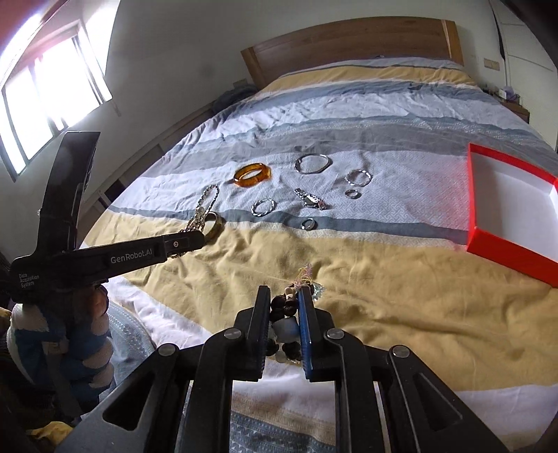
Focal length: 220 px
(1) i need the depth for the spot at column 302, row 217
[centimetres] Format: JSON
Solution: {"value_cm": 30.1}
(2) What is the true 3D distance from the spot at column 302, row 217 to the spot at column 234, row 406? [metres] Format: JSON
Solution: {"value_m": 0.249}
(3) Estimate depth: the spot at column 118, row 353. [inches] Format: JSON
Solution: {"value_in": 7.7}
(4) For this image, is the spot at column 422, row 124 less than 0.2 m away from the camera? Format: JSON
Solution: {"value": false}
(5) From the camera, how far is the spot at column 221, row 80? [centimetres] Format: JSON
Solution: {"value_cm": 172.0}
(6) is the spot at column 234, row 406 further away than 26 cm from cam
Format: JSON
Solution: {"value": false}
